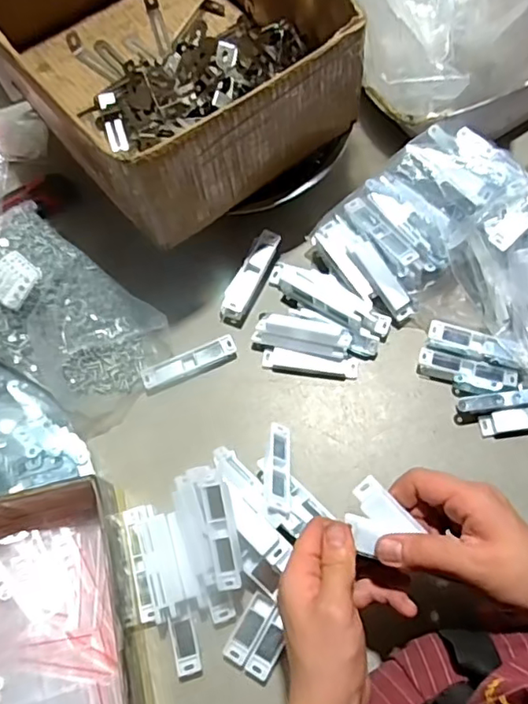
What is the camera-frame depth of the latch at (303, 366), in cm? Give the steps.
Edge pixels: (261, 358), (358, 371)
Real span parallel to the image plane ≈ 9.6 cm
Span in the image = √((358 - 261)² + (371 - 358)²) = 98 px
Focal length ≈ 580 px
Distance from the camera = focal length × real span / span in the image = 580 × 9.6 / 98 = 56.8 cm
